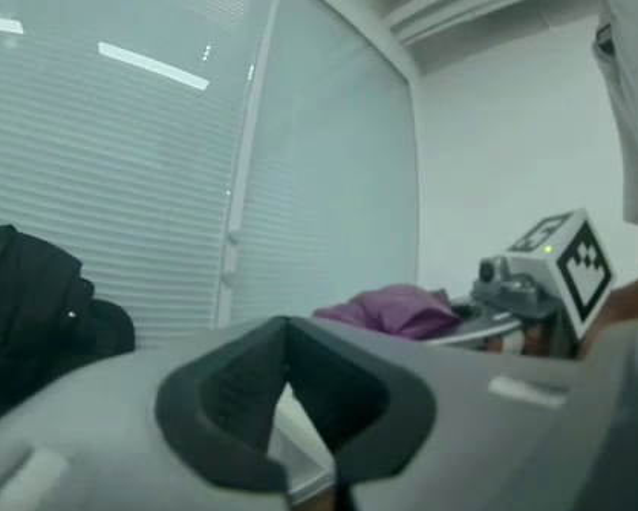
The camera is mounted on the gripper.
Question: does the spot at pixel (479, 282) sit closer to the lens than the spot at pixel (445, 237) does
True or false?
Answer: true

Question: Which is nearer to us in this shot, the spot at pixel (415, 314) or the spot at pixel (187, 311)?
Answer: the spot at pixel (415, 314)

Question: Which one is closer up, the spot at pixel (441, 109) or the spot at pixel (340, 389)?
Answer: the spot at pixel (340, 389)

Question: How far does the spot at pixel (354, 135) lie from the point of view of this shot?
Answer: 35.8 inches

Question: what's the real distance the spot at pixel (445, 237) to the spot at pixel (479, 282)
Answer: 48.0 inches

